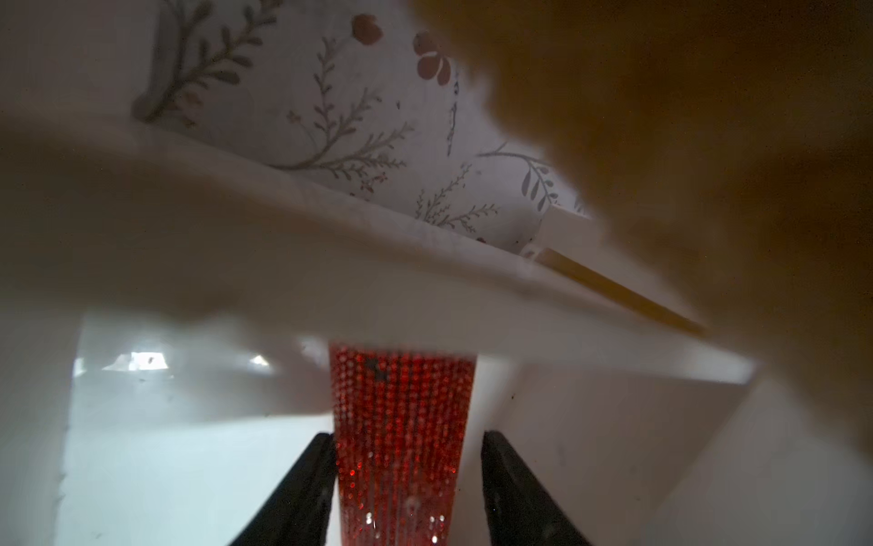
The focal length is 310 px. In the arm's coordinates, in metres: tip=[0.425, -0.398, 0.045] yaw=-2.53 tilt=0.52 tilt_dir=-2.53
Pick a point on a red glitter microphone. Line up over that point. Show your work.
Red glitter microphone: at (401, 426)
Going straight down, the gripper lands at: (371, 366)
Offset right in the picture ≈ -0.008 m (as if seen from straight overhead; perspective puts the point's pixel right of the landing spot)
Offset up in the picture ≈ 0.022 m (as if seen from straight overhead; perspective puts the point's pixel below the landing spot)
Picture right, in the arm's axes = (cos(yaw), sin(yaw)) = (cos(-2.53), sin(-2.53)) = (-0.819, -0.574)
Picture up, in the arm's axes = (-sin(yaw), cos(yaw)) = (0.574, -0.819)
Move = offset right × picture right + offset up × picture up = -0.008 × (-0.819, -0.574) + 0.022 × (0.574, -0.819) = (0.019, -0.013) m
Target = tip + move = (0.425, -0.398) + (0.019, -0.013) = (0.444, -0.411) m
Length of the move = √(0.019² + (-0.013)²) = 0.023 m
Lined up to begin with (within 0.02 m)? 0.023 ≥ 0.02, so no
